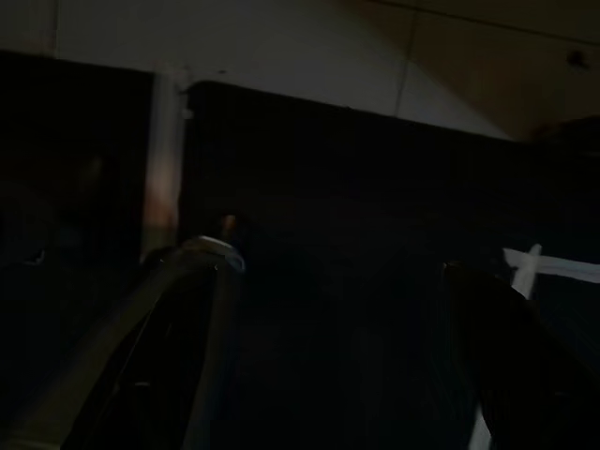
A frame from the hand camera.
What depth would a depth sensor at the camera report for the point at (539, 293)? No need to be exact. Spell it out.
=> Six hundred seventy-one millimetres.
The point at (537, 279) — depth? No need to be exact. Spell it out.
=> Six hundred sixty-eight millimetres.
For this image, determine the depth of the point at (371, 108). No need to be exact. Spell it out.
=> Six hundred forty-one millimetres.
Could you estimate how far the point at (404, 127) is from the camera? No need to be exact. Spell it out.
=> Six hundred forty-five millimetres.
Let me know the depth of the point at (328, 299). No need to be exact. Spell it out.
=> Six hundred seventy-three millimetres.
